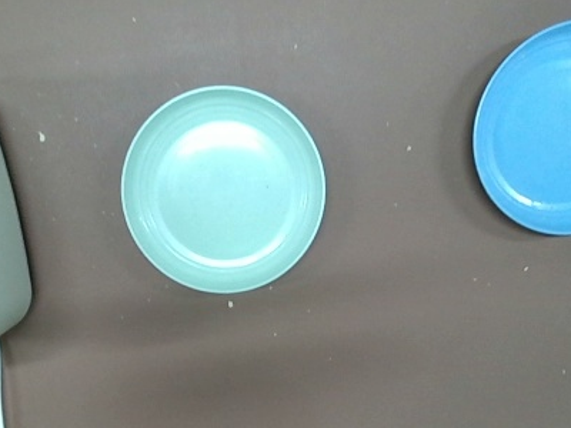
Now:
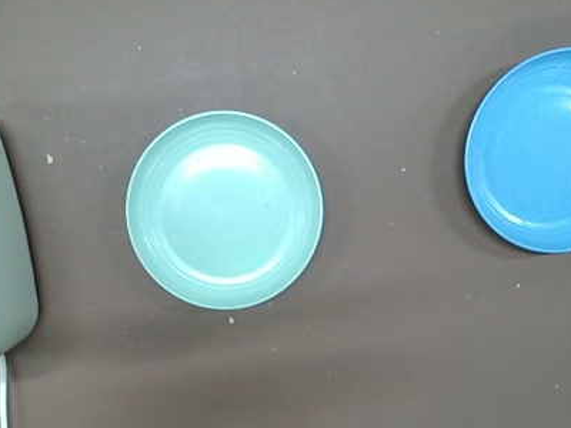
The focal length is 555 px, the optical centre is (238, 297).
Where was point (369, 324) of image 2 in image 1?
[372, 308]
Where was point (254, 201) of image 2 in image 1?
[254, 181]
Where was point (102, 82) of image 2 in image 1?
[95, 55]
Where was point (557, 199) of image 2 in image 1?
[568, 178]
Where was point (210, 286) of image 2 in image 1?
[209, 268]
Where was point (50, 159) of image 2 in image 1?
[43, 136]
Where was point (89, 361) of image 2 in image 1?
[85, 346]
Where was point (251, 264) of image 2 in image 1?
[251, 246]
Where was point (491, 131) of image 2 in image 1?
[501, 108]
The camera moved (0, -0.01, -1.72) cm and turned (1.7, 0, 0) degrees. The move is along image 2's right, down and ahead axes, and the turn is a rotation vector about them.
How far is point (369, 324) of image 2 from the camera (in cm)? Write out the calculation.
Match in image 1: (372, 308)
Lens distortion: small
Without the rotation = (372, 308) rotated by (-1.7, 0, 0) degrees = (372, 324)
Parallax in x = 372 - 369 = 3 px, too small to triangulate
Estimated depth: about 60.6 cm
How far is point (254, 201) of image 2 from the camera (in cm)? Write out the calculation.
Match in image 1: (254, 181)
Lens distortion: small
Without the rotation = (254, 181) rotated by (-1.7, 0, 0) degrees = (254, 198)
Parallax in y = 198 - 201 = -3 px, too small to triangulate
Estimated depth: about 57.1 cm
